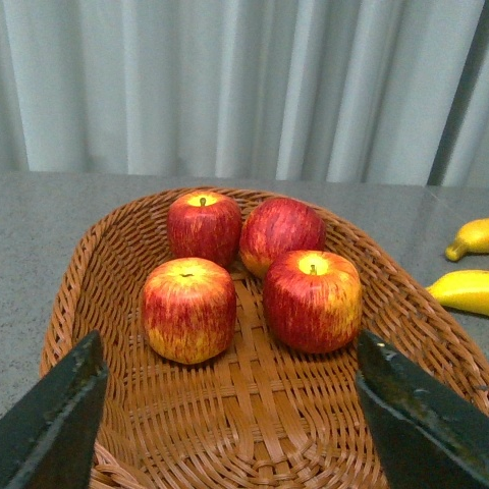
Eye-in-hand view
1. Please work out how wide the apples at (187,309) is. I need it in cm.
~6.3 cm.
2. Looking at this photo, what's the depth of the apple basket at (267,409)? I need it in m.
~0.253 m.
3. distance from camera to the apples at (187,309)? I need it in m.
~0.250 m.
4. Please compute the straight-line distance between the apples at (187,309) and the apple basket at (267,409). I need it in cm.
~8.0 cm.
